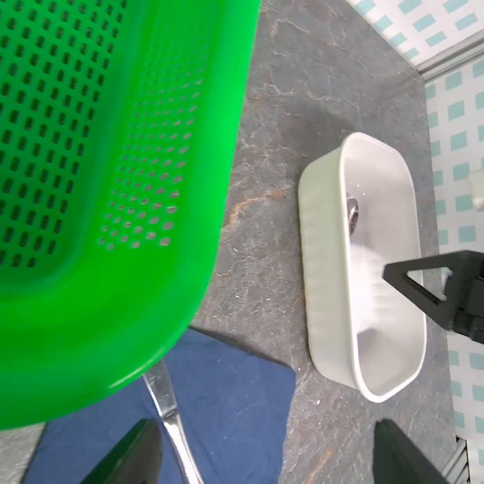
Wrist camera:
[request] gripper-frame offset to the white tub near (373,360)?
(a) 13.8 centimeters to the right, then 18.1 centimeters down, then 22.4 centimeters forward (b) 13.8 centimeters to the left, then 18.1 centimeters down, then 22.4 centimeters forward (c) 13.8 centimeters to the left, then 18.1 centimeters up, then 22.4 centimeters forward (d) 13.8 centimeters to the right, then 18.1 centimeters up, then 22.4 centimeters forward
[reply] a
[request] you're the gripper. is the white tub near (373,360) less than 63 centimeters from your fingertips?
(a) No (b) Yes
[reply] b
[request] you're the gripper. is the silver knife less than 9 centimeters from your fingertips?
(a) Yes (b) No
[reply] b
